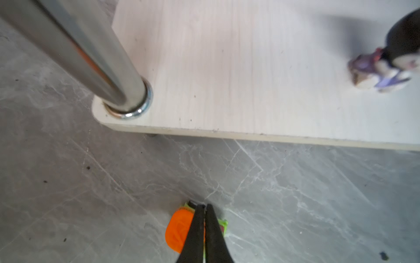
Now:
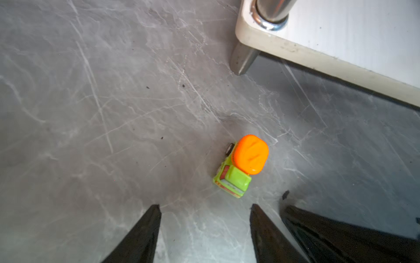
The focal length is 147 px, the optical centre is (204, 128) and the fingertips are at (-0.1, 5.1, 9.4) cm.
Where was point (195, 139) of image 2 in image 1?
[106, 229]
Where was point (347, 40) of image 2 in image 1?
[231, 102]
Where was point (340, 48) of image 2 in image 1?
[221, 116]
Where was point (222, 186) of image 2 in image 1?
out of view
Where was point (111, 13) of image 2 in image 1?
[1, 103]
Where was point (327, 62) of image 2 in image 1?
[210, 134]
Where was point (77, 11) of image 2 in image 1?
out of view
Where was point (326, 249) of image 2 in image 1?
out of view
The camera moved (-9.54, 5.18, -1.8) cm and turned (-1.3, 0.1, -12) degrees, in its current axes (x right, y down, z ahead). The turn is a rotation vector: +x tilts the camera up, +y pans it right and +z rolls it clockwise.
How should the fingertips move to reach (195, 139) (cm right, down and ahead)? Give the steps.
In image 1: (106, 229)
Lens distortion: small
Corrected for the turn = (106, 229) rotated by (1.3, -0.1, 12) degrees = (89, 202)
Parallax in x = 89 - 195 = -106 px
Pixels from centre = 89 - 204 = -115 px
Depth = (focal length · move right - pixels from centre · move ahead) / parallax = (147 · (-9.54) - (-115) · (-1.8)) / (-106) = (-1402.38 - 207) / (-106) = -1609.38 / (-106) = 15.2 cm
Right of the camera ≈ -1.0 cm
Down from the camera ≈ 1.0 cm
Offset = (right, down, depth) - fingertips = (-1.0, 1.0, 15.2) - (-0.1, 5.1, 9.4) = (-0.9, -4.1, 5.8) cm
Between the fingers? no
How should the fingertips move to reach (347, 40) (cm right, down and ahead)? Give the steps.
In image 1: (231, 102)
Lens distortion: small
Corrected for the turn = (231, 102) rotated by (1.3, -0.1, 12) degrees = (236, 105)
Parallax in x = 236 - 347 = -111 px
Pixels from centre = 236 - 204 = 32 px
Depth = (focal length · move right - pixels from centre · move ahead) / parallax = (147 · (-9.54) - 32 · (-1.8)) / (-111) = (-1402.38 - (-57.6)) / (-111) = -1344.78 / (-111) = 12.1 cm
Right of the camera ≈ 11.8 cm
Down from the camera ≈ -6.8 cm
Offset = (right, down, depth) - fingertips = (11.8, -6.8, 12.1) - (-0.1, 5.1, 9.4) = (11.9, -11.9, 2.7) cm
Between the fingers? no
